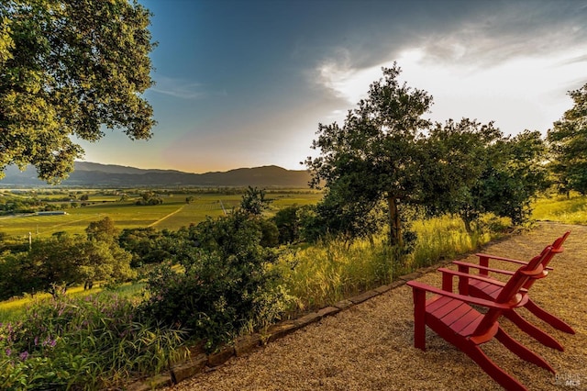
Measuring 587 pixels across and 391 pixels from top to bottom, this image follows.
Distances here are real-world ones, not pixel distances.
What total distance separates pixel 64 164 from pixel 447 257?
405 inches

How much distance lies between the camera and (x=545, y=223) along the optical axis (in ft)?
38.6

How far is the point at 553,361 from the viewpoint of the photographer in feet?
8.43

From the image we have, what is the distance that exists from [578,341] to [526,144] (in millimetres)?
11365

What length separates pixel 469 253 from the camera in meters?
6.68

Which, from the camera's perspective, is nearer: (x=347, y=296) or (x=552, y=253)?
(x=552, y=253)

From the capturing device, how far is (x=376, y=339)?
120 inches

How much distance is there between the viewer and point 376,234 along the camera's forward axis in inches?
278

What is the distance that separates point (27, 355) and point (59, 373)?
0.41 meters

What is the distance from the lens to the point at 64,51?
5.22 metres

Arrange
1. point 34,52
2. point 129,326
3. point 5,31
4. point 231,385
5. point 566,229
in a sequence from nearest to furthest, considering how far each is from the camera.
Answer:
point 231,385 → point 129,326 → point 5,31 → point 34,52 → point 566,229

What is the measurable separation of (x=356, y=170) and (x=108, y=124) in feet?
23.4

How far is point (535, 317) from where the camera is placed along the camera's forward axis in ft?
11.7

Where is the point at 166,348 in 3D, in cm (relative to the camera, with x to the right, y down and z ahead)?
(-134, 161, 262)

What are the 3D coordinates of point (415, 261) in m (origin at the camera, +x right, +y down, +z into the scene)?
(2.82, 1.52, 5.74)

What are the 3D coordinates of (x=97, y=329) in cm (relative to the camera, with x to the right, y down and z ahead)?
(-222, 151, 280)

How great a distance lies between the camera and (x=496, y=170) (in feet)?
27.3

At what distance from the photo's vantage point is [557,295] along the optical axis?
167 inches

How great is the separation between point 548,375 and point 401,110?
457 centimetres

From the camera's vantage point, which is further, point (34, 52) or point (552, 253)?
point (34, 52)

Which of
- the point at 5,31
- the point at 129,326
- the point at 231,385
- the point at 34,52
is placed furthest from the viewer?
the point at 34,52

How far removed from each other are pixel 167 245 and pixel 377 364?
9.50 ft
